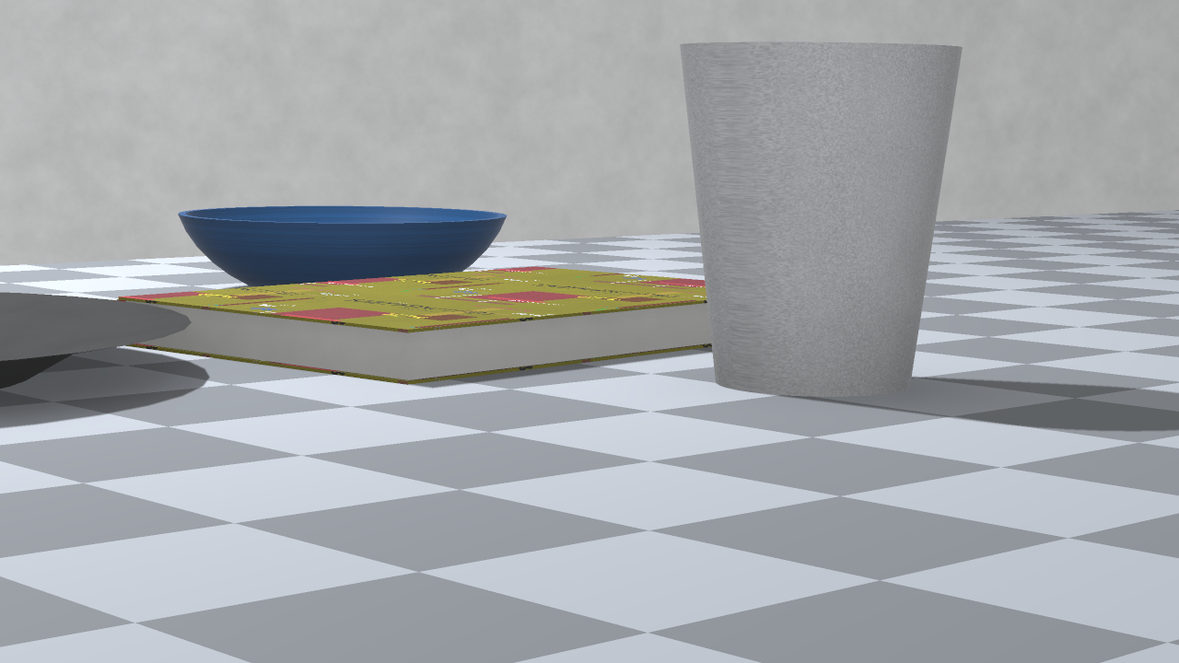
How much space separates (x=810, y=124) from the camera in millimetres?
596

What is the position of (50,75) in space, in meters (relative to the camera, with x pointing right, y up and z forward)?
(-0.831, 0.395, 3.318)

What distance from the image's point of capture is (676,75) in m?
3.657

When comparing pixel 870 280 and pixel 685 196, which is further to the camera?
pixel 685 196

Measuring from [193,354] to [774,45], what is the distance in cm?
22.1

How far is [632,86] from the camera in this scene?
3.633 metres

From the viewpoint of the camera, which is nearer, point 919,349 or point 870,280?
point 870,280

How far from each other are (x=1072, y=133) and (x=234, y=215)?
3.160m

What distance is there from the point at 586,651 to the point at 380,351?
12.60 inches

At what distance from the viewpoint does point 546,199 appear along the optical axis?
360.4 centimetres

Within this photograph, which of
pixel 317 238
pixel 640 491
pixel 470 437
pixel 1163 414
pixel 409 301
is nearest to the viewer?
pixel 640 491

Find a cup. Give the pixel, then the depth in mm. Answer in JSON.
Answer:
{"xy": [817, 207], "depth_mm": 600}

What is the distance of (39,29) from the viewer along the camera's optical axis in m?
3.306

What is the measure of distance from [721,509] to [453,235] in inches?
17.49

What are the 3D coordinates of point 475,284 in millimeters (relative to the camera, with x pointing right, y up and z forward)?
(-41, 17, 783)

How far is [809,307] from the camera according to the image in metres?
0.607

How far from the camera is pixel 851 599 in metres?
0.362

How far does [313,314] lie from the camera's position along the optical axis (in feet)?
2.186
